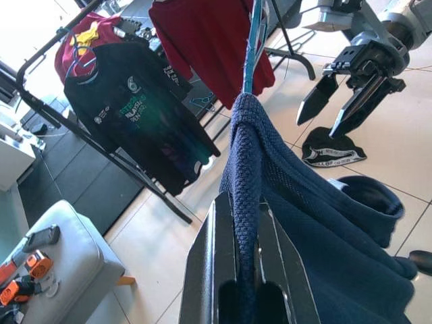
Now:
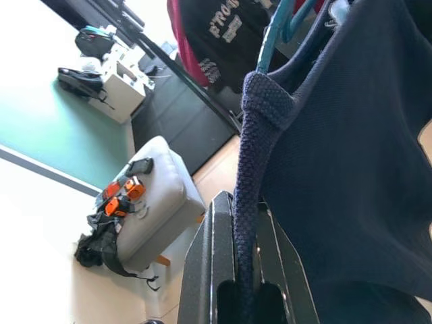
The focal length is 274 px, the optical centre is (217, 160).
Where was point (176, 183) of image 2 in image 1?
[91, 247]
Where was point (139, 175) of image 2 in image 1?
[43, 247]
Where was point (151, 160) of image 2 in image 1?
[57, 228]
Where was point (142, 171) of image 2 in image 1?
[47, 242]
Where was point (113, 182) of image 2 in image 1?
[6, 263]
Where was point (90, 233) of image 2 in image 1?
out of view
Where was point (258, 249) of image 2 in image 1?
on the gripper
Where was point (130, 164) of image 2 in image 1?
[29, 237]
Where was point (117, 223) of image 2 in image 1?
[17, 311]
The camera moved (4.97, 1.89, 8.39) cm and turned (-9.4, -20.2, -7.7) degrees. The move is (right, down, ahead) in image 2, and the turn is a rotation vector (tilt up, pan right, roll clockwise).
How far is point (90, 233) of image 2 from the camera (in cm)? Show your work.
Same point in image 1: out of view, so can't triangulate
Estimated depth ≈ 115.5 cm
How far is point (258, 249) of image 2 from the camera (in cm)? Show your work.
Same point in image 1: it moves with the camera, so can't triangulate
Estimated depth ≈ 6.9 cm
